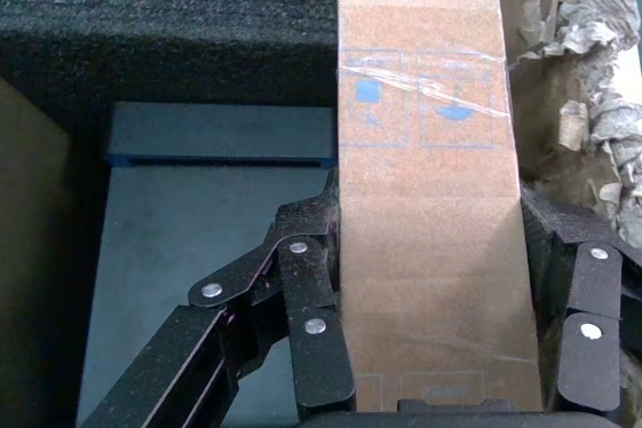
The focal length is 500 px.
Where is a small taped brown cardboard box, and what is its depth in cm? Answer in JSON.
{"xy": [437, 315], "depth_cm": 13.2}
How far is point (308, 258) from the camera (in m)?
0.112
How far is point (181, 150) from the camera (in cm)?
36.4
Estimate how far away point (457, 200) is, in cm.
14.2
